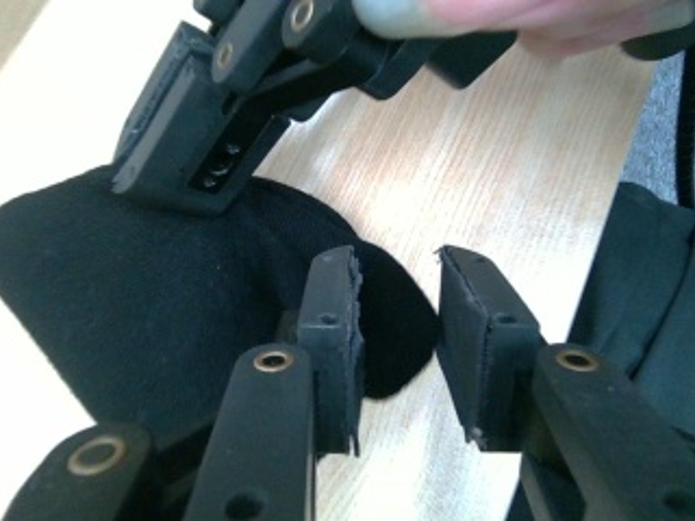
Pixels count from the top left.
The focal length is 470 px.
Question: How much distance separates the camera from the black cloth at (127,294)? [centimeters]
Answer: 11.4 cm

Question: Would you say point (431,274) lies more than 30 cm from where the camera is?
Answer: no

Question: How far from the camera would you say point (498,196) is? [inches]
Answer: 6.0 in

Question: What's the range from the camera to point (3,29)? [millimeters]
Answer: 156 mm

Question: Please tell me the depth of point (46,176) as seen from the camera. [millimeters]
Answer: 146 mm

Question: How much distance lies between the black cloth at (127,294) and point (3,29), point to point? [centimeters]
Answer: 11.4 cm

